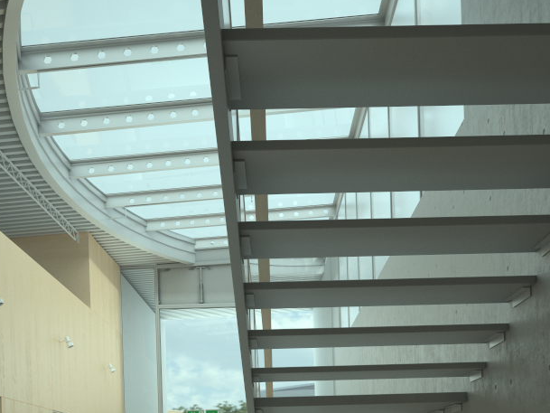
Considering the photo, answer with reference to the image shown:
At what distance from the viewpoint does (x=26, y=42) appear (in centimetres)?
959

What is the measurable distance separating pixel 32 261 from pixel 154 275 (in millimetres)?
6581

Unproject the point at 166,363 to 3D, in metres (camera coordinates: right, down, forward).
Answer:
(-2.44, 3.36, 17.08)

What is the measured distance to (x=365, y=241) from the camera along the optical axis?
12.6ft

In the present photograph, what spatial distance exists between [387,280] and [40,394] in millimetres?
8094

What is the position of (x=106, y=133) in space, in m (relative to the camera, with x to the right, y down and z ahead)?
(-2.43, -0.98, 12.11)

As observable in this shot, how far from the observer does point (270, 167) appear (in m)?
3.38

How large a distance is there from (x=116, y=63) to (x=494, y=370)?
21.2ft

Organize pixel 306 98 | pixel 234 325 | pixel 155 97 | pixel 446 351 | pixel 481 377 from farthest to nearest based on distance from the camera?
pixel 234 325 > pixel 155 97 > pixel 446 351 > pixel 481 377 > pixel 306 98

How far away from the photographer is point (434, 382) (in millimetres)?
6389

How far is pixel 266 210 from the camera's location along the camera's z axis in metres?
4.97

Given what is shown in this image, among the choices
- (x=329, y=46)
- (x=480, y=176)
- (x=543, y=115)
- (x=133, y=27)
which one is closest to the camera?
(x=329, y=46)

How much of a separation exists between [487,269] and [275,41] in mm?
2701

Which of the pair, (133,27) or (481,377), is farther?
(133,27)

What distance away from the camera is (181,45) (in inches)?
394

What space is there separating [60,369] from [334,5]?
649 cm

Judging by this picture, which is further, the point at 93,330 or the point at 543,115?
the point at 93,330

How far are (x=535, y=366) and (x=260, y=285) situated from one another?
59.0 inches

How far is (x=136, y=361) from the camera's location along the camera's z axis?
56.1 feet

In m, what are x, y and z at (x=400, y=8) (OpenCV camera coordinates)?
(1.28, -1.90, 8.90)

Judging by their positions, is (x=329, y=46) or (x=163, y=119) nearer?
(x=329, y=46)

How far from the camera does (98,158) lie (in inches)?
510

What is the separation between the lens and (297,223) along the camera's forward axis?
3637 millimetres
